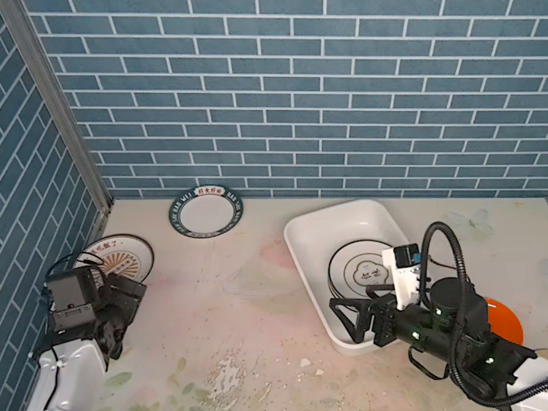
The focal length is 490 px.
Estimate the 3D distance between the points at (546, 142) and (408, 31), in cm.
45.7
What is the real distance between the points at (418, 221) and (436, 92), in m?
0.315
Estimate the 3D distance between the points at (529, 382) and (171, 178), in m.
0.976
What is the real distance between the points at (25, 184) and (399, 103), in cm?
79.0
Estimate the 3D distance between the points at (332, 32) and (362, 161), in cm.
33.8
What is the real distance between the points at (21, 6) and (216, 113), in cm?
40.3
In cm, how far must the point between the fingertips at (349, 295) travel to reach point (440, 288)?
19.1
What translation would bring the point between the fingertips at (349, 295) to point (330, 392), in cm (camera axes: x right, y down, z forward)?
-2.7, 19.9, 13.6
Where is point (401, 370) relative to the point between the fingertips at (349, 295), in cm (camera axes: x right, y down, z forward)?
11.4, 16.5, 16.7
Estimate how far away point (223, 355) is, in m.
0.971
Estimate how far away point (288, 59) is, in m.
0.992
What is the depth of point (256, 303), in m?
1.059
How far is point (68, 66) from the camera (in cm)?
101.0
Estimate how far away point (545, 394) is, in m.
0.545
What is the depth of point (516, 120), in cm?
110.7
